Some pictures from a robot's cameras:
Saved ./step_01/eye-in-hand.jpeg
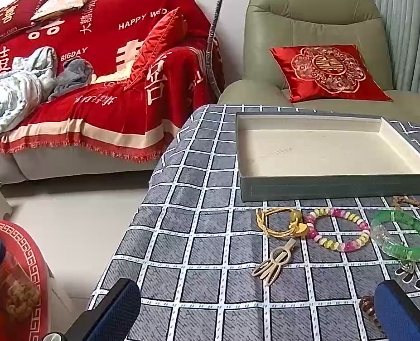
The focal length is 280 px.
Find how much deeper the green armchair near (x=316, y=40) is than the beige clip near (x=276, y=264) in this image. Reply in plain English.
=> Around 0.935 meters deeper.
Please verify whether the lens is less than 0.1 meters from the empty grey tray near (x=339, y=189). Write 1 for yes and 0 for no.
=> 0
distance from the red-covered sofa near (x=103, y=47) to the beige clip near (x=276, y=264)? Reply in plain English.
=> About 1.616 meters, straight-line.
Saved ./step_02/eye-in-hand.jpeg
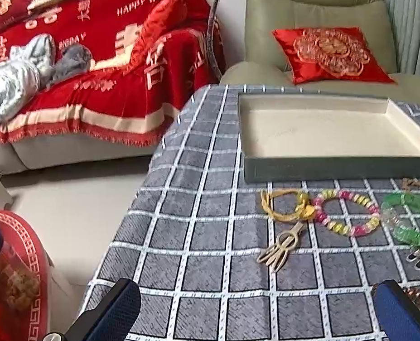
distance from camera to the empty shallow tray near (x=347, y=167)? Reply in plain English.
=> The camera is 0.289 meters from the empty shallow tray near (x=347, y=167).
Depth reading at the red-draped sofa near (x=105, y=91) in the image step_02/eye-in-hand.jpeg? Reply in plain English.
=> 1.027 meters or so.
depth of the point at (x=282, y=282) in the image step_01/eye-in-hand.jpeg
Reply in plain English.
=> The point at (x=282, y=282) in the image step_01/eye-in-hand.jpeg sits about 0.226 meters away.
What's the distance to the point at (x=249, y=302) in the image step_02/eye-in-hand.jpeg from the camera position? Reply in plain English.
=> 0.195 meters, roughly.
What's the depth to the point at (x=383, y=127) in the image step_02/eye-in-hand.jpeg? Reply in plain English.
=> Estimated at 0.407 meters.
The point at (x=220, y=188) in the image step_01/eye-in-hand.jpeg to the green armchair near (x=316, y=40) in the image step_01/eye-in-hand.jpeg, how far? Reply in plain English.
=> Estimated: 1.153 meters.
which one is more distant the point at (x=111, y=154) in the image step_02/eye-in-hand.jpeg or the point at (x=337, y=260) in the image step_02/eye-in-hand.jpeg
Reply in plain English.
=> I'd go with the point at (x=111, y=154) in the image step_02/eye-in-hand.jpeg.
